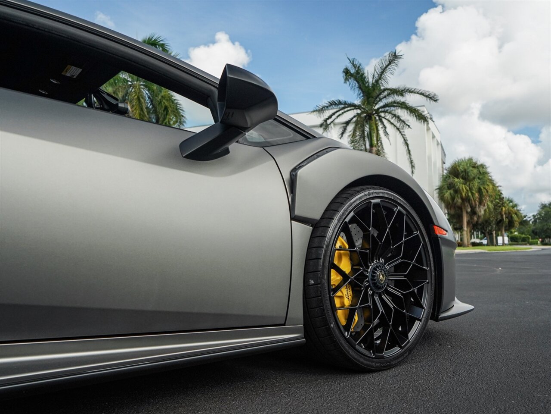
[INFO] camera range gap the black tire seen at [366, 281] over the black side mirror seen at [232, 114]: 0.42 m
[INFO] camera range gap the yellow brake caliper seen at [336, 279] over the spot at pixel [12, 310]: 0.62 m
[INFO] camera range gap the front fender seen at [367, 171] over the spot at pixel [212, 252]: 0.47 m
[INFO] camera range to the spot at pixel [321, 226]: 2.33 m
